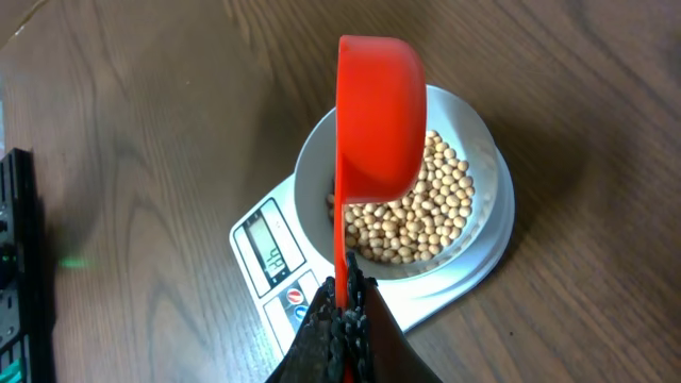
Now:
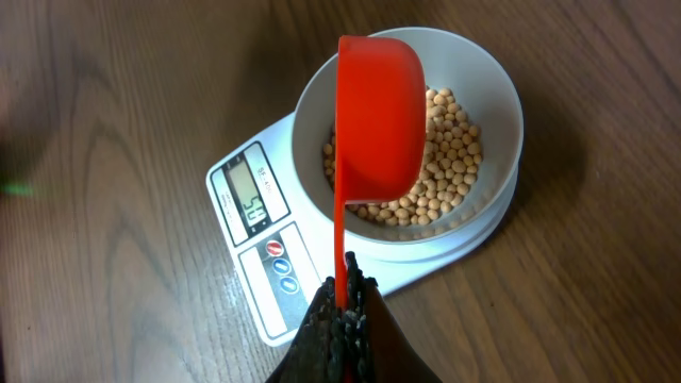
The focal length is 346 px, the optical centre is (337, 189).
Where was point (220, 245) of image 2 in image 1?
[247, 298]
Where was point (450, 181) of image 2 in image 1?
[446, 215]
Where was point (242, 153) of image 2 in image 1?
[259, 210]
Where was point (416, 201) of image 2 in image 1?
[416, 238]
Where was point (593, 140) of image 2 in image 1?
[587, 159]
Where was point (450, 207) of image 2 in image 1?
[450, 241]
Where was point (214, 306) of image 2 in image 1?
[245, 358]
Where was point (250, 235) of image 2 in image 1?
[272, 286]
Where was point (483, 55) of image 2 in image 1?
[454, 100]
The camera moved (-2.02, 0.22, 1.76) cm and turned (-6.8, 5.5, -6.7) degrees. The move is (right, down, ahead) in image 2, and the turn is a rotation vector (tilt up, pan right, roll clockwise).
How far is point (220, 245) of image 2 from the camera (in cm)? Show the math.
Same point in image 1: (247, 298)
Lens distortion: small
Corrected for the turn = (247, 298) rotated by (6.8, -5.5, 6.7) degrees = (204, 244)
Shift in x = 204 − 220 = -16 px
Pixels from centre = 204 − 337 = -133 px
Depth = (focal length × move right − pixels from centre × move ahead) / shift = (346 × (-2.02) − (-133) × 1.76) / (-16) = (-698.92 − (-234.08)) / (-16) = -464.84 / (-16) = 29.1 cm
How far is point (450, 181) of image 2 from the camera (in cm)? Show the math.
Same point in image 1: (446, 215)
Lens distortion: small
Corrected for the turn = (446, 215) rotated by (6.8, -5.5, 6.7) degrees = (409, 184)
Shift in x = 409 − 450 = -41 px
Pixels from centre = 409 − 337 = 72 px
Depth = (focal length × move right − pixels from centre × move ahead) / shift = (346 × (-2.02) − 72 × 1.76) / (-41) = (-698.92 − 126.72) / (-41) = -825.64 / (-41) = 20.1 cm
